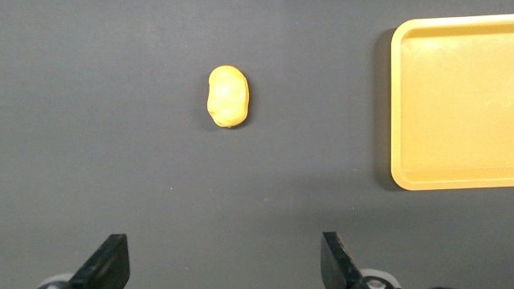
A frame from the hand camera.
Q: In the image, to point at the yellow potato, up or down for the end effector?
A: up
